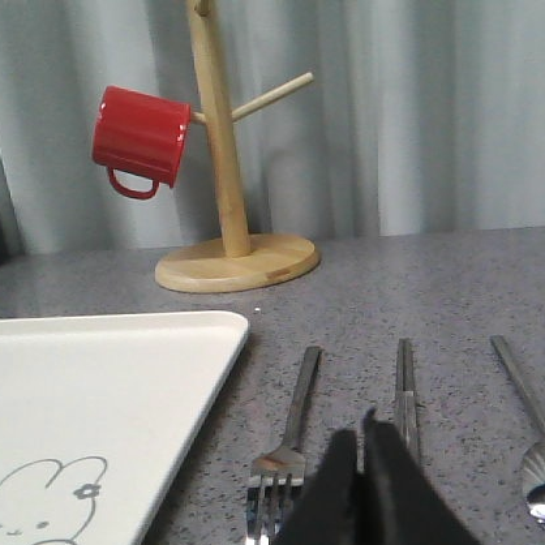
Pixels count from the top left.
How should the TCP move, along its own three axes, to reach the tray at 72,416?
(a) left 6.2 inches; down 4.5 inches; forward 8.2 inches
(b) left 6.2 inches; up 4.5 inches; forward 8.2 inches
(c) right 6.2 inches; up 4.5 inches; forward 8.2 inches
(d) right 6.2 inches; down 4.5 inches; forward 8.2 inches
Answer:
(a) left 6.2 inches; down 4.5 inches; forward 8.2 inches
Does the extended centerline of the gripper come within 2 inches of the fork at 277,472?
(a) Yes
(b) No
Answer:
(b) No
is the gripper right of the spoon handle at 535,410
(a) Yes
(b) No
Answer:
(b) No
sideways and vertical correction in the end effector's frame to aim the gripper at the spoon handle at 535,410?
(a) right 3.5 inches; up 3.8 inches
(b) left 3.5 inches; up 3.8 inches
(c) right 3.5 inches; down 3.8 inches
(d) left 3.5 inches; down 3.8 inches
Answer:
(c) right 3.5 inches; down 3.8 inches
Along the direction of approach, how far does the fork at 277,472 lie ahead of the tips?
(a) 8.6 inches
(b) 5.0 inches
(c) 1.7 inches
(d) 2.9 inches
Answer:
(b) 5.0 inches
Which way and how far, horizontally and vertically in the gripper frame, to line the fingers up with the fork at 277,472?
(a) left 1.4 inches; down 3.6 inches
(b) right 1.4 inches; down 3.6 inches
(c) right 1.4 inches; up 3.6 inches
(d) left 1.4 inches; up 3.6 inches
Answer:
(a) left 1.4 inches; down 3.6 inches
